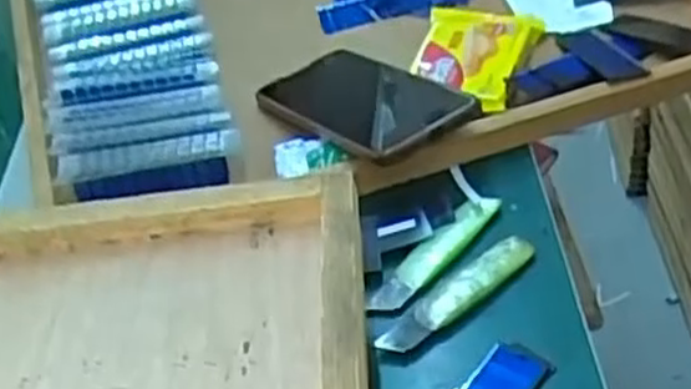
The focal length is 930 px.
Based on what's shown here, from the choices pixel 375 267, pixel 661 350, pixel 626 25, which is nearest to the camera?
pixel 375 267

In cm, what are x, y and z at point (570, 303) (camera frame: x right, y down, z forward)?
(11.8, 5.7, 47.6)

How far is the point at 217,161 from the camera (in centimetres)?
57.7

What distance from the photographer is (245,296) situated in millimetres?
427

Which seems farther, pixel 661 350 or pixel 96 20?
pixel 661 350

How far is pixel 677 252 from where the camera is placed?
4.297ft

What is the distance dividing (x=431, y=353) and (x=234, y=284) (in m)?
0.102

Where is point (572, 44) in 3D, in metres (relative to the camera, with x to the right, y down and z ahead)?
(0.158, -0.104, 0.646)

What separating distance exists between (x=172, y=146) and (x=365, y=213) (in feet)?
0.422

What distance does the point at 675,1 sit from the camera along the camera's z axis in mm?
656

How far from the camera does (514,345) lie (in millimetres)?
456

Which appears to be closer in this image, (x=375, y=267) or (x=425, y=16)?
(x=375, y=267)

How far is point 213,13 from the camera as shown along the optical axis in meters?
0.751

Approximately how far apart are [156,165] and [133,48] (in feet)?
0.497

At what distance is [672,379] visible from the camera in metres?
1.268

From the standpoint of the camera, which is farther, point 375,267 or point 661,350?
point 661,350

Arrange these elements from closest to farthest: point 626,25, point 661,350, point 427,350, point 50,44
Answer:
point 427,350
point 626,25
point 50,44
point 661,350

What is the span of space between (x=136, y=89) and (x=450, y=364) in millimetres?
312

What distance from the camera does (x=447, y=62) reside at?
24.70 inches

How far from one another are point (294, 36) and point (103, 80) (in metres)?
0.147

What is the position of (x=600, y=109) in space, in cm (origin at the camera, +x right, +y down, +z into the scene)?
(16.1, -5.4, 58.1)

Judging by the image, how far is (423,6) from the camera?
70.3 centimetres
